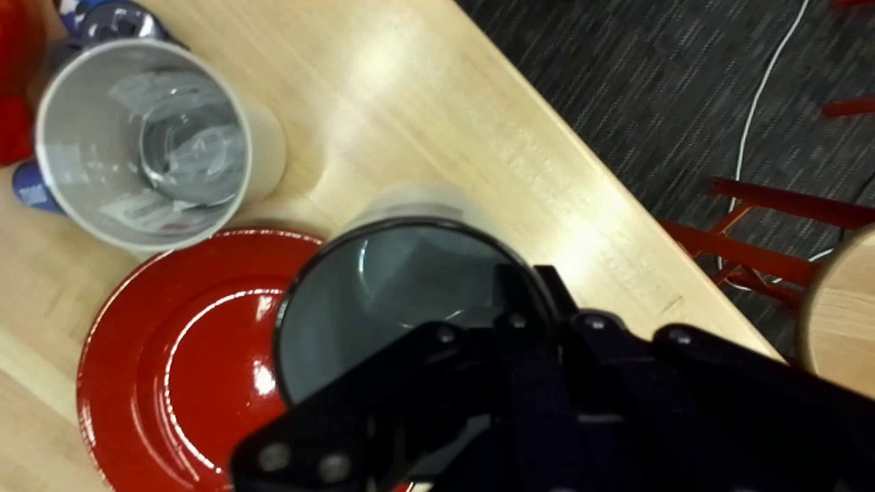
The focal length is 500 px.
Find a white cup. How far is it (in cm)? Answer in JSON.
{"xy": [162, 145], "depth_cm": 32.6}
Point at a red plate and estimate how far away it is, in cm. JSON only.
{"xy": [178, 393], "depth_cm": 37.7}
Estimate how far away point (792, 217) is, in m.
1.441
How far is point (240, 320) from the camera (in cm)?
37.3
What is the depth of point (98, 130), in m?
0.279
